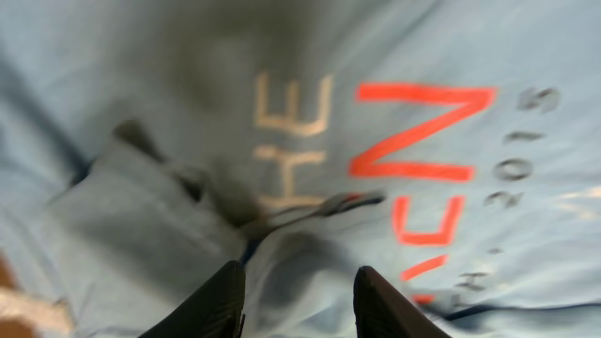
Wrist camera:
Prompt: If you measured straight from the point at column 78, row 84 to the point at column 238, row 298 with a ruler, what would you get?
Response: 11.0 centimeters.

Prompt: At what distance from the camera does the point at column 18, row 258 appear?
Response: 17.6 centimeters.

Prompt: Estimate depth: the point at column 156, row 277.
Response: 16.1 centimeters.

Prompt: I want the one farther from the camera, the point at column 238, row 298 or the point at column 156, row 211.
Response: The point at column 156, row 211.

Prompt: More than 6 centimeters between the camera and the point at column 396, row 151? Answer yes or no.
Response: Yes.

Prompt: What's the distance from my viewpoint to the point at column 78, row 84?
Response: 12.6 centimeters.

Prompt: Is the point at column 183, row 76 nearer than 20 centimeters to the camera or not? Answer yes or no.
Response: Yes.

